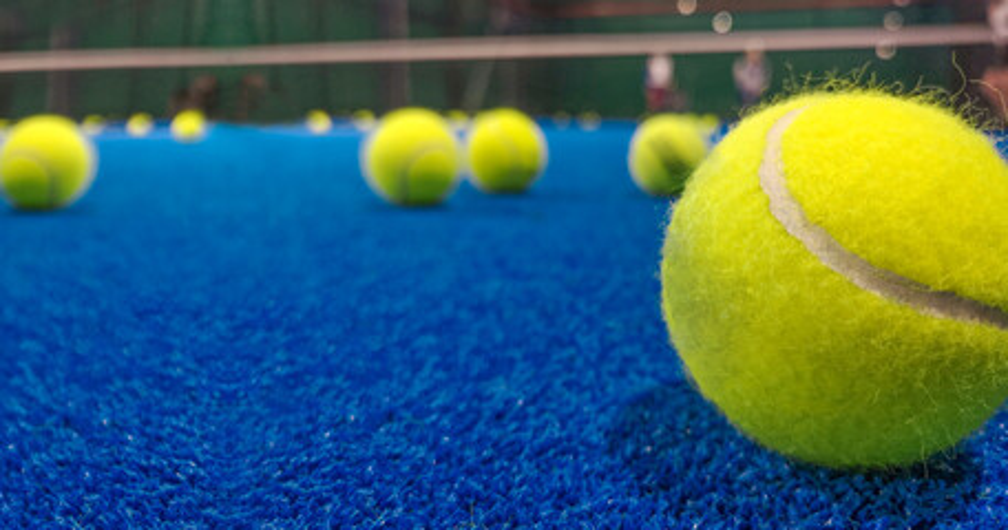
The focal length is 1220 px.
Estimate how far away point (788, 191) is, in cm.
42.0
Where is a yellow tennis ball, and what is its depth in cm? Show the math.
Location: (412, 157)
Edge pixels: (387, 115), (436, 202)
Span in pixels = sqrt((436 - 387)**2 + (202 - 115)**2) = 100 px
Physical span ~ 6.6 cm
Distance from the camera = focal length * physical span / span in pixels = 1220 * 6.6 / 100 = 80.5 cm
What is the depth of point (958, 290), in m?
0.405
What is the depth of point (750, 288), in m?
0.416
